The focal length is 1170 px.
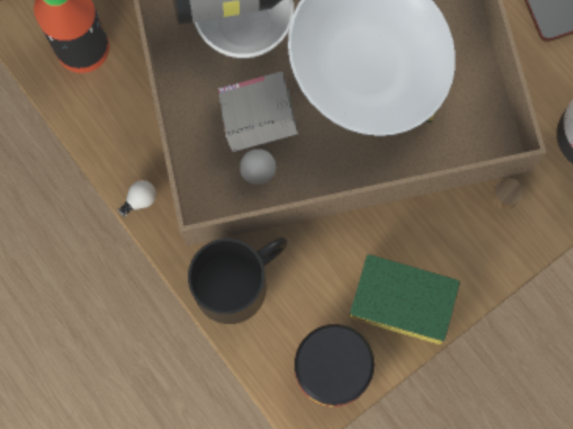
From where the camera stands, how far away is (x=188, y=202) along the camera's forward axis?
4.318ft

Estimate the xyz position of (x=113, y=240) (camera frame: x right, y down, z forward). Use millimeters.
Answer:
(-287, 42, 1973)

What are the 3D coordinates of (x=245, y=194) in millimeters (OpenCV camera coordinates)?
(-46, -22, 1318)

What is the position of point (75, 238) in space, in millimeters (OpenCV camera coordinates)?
(-349, 40, 1975)

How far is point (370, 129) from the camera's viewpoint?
4.151 feet

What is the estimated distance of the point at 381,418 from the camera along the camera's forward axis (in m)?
1.902

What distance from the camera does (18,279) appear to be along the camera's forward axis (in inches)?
77.17

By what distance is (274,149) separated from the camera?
1329 millimetres

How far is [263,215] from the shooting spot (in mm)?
1246

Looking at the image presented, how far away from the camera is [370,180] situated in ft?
4.330

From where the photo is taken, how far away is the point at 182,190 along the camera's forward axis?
1.319 metres

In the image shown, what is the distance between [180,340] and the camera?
1934 mm
